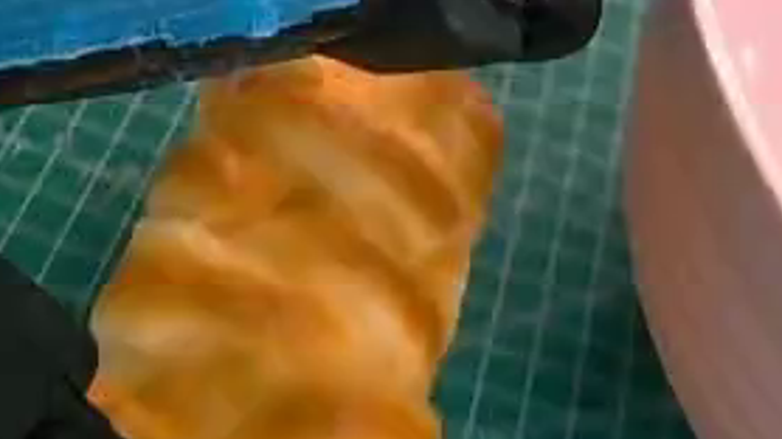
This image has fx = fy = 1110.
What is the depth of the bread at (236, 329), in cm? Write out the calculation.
Physical span ≈ 5.5 cm
Edge pixels: (96, 301), (438, 370)
Apparent span = sqrt((438 - 96)^2 + (370 - 301)^2) = 349 px
Distance = focal length * physical span / apparent span = 1110 * 5.5 / 349 = 17.5 cm
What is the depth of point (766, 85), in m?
0.237
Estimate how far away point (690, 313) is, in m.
0.165
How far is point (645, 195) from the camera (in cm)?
17.8
